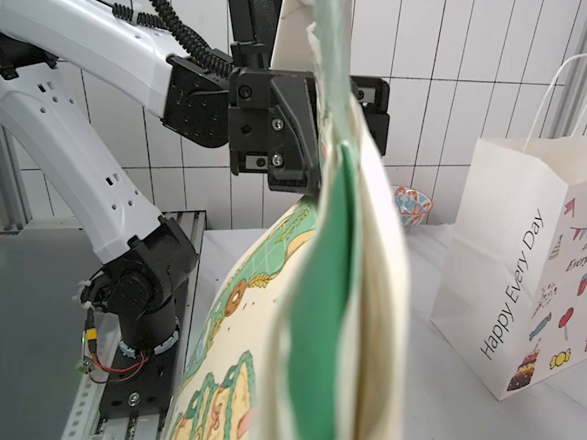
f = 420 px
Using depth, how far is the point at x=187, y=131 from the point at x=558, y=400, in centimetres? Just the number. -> 51.6
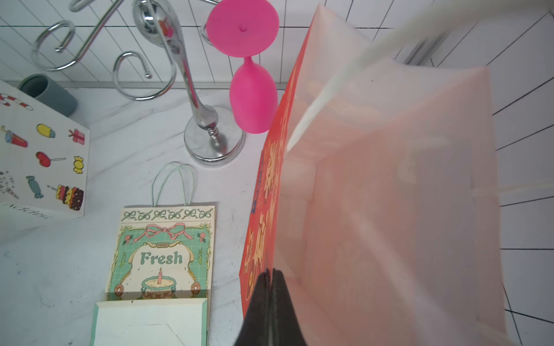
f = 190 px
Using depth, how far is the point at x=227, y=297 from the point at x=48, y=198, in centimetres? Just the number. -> 38.3
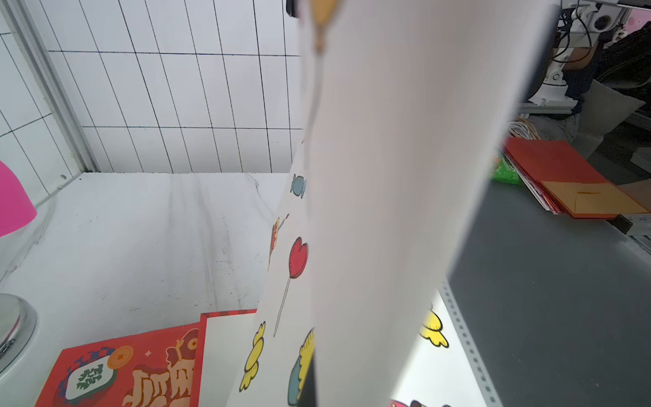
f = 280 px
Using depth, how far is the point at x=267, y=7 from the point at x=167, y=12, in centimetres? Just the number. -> 20.7
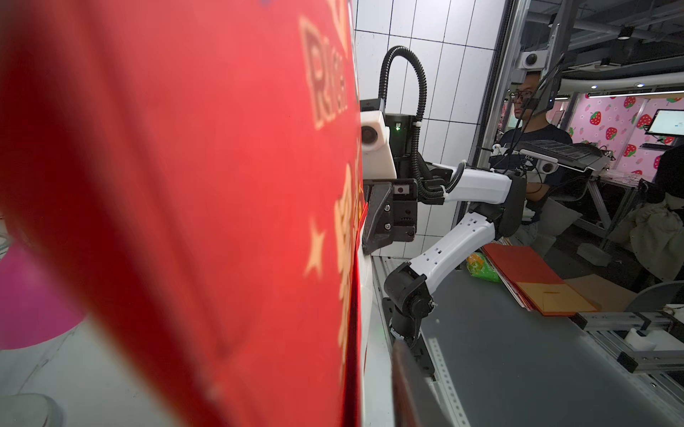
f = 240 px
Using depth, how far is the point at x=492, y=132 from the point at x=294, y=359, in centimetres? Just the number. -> 74.0
